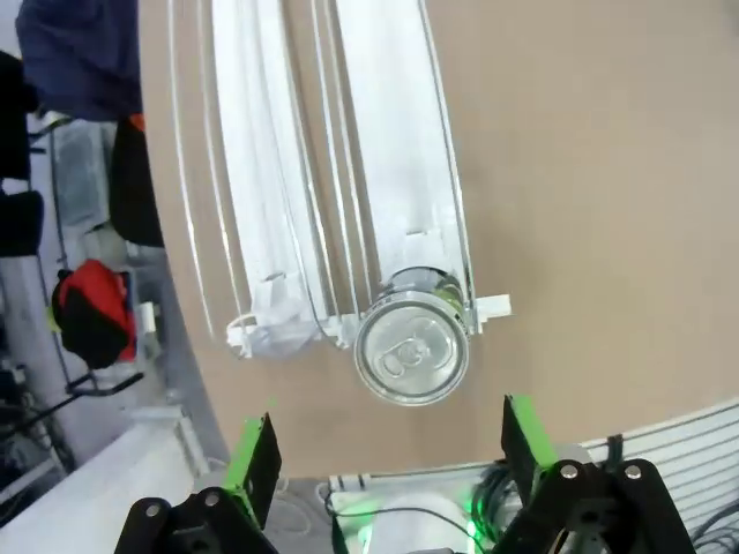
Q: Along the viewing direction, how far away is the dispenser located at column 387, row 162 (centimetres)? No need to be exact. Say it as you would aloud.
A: Thirty-one centimetres.
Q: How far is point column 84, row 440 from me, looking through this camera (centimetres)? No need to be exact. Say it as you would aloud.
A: One hundred seventy centimetres.
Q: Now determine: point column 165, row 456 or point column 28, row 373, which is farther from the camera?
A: Point column 28, row 373.
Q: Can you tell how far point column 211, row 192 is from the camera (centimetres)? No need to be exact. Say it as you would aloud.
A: Thirty-four centimetres.
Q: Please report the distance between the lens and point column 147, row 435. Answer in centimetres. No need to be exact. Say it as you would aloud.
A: One hundred forty-six centimetres.
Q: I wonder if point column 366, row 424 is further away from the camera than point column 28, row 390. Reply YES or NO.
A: NO.
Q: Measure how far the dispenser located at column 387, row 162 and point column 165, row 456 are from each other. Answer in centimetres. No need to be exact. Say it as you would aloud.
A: One hundred fifty-four centimetres.
